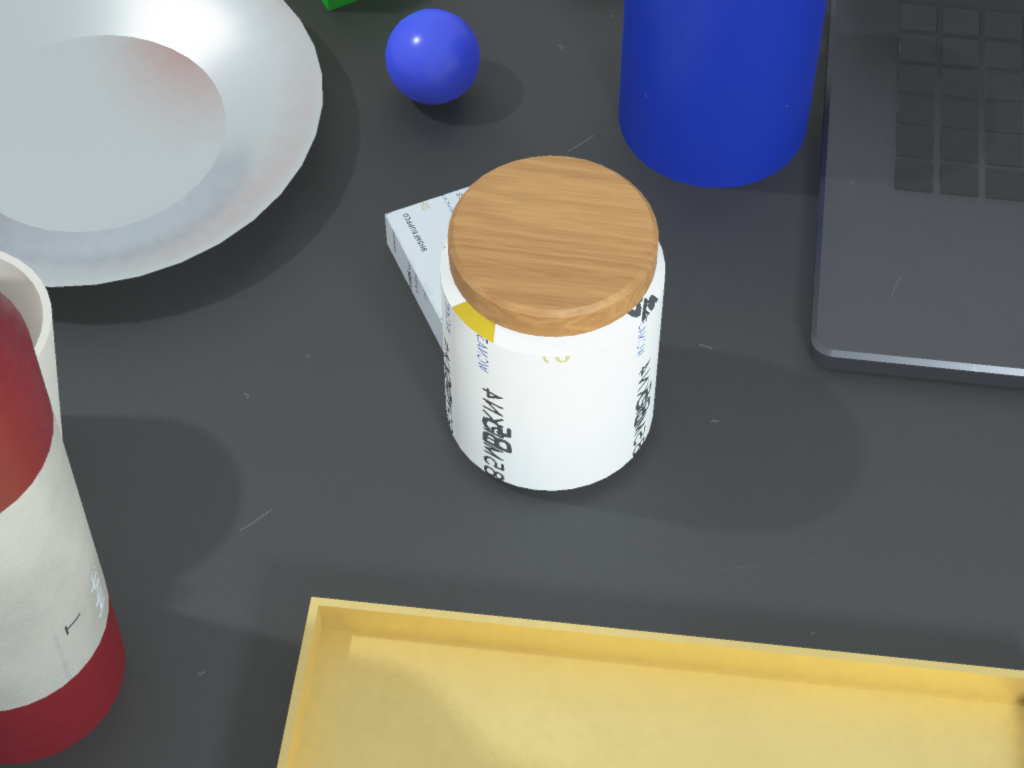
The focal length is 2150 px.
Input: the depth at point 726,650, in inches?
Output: 30.4 inches
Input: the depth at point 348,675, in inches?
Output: 30.8 inches
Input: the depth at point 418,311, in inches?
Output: 34.8 inches
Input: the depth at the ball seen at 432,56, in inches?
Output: 36.2 inches
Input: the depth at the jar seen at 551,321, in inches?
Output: 29.3 inches
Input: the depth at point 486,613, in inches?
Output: 31.5 inches
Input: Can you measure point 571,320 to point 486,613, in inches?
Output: 4.9 inches
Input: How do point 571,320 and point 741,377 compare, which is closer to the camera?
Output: point 571,320
